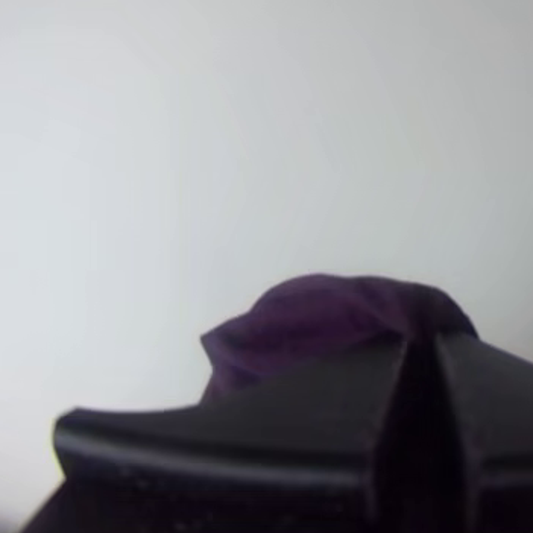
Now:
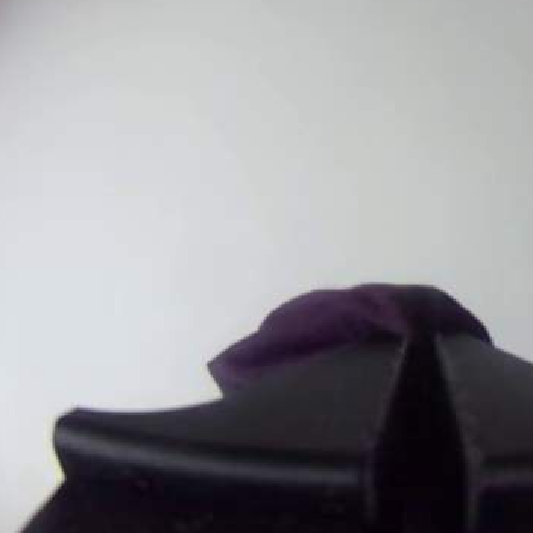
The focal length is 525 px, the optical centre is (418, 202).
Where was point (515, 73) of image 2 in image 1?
[483, 57]
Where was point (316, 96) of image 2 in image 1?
[290, 33]
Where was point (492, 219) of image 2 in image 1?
[432, 187]
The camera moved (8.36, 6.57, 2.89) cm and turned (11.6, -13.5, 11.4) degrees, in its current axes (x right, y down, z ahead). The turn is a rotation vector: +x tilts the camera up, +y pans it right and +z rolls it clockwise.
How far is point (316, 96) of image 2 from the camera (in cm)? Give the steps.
Same point in image 1: (290, 33)
Lens distortion: too large to triangulate
Depth ~ 57.7 cm
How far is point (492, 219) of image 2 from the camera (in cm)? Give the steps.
Same point in image 1: (432, 187)
Lens distortion: small
Corrected for the turn = (432, 187) rotated by (-11.6, 13.5, -11.4) degrees = (567, 280)
Parallax in x = 567 - 492 = 75 px
Pixels from centre = 567 - 418 = 149 px
Depth = (focal length * move right - pixels from centre * move ahead) / parallax = (525 * 8.36 - 149 * 2.89) / 75 = (4389 - 430.61) / 75 = 3958.39 / 75 = 52.8 cm
